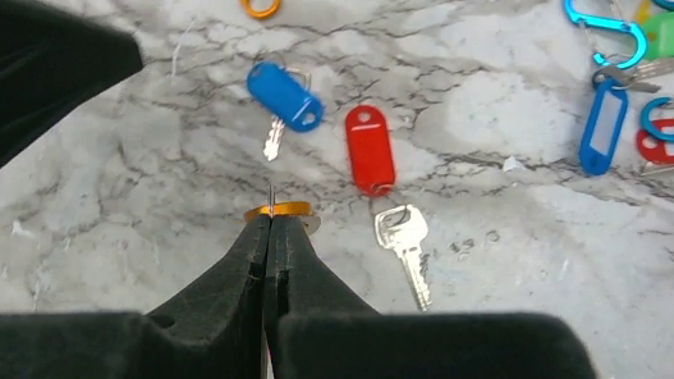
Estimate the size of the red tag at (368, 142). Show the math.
Physical span ≈ 4.8 cm
Edges: (363, 105), (377, 194)
Apparent span = √((377 - 363)² + (194 - 105)²) = 90 px
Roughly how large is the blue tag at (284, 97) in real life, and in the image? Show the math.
Physical span ≈ 4.8 cm
Edges: (252, 68), (316, 125)
Apparent span = √((316 - 252)² + (125 - 68)²) = 86 px
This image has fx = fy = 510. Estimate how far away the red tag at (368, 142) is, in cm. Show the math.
Distance = focal length × physical span / apparent span = 510 × 4.8 / 90 = 27.2 cm
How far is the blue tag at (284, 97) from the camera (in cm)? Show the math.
Distance = focal length × physical span / apparent span = 510 × 4.8 / 86 = 28.5 cm
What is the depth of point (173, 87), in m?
0.292
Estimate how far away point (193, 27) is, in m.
0.297
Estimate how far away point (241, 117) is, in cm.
28.1
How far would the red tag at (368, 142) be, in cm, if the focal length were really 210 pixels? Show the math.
Distance = focal length × physical span / apparent span = 210 × 4.8 / 90 = 11.2 cm
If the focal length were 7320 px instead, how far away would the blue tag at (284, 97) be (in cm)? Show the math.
Distance = focal length × physical span / apparent span = 7320 × 4.8 / 86 = 408.6 cm
